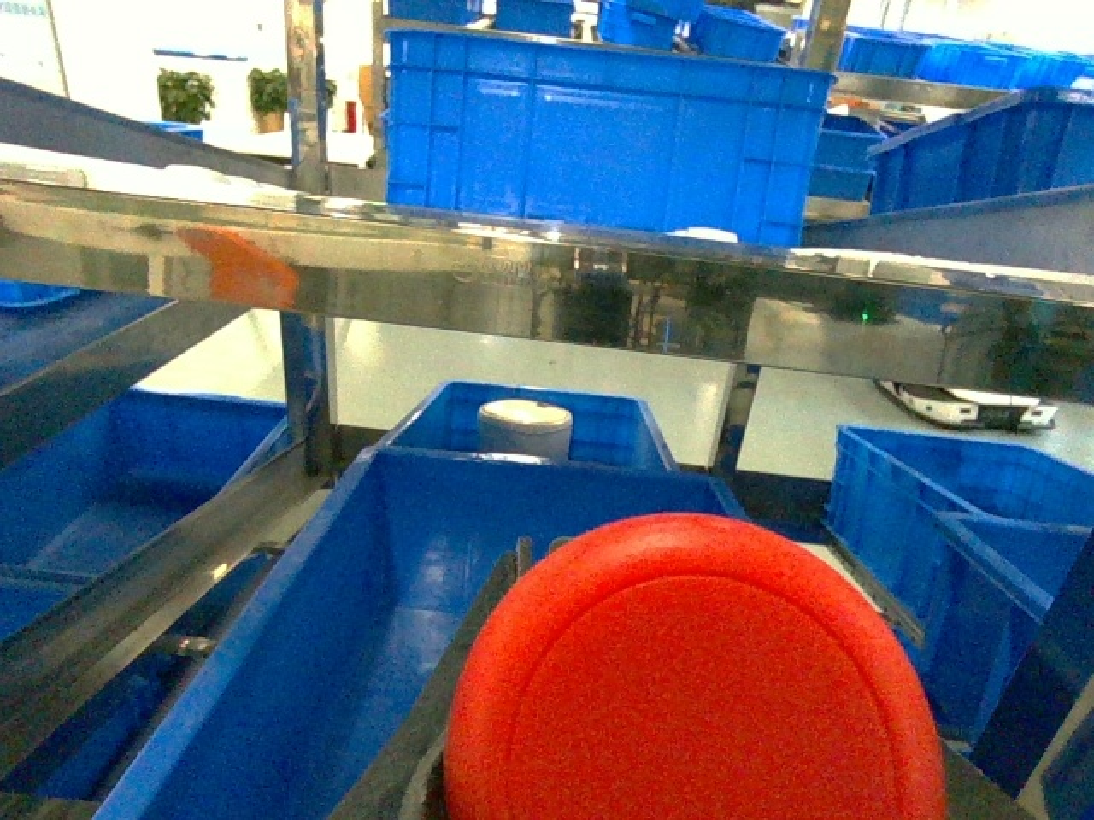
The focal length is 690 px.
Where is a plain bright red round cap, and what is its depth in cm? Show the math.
Position in the image: (701, 685)
Edges: (464, 666), (911, 666)
Apparent size = 911 − 464 = 447 px
Real size ≈ 4.2 cm
Depth = focal length × real size ÷ apparent size = 690 × 4.2 ÷ 447 = 6.5 cm
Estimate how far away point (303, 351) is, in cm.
102.3
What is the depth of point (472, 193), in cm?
65.3
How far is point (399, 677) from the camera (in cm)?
61.0
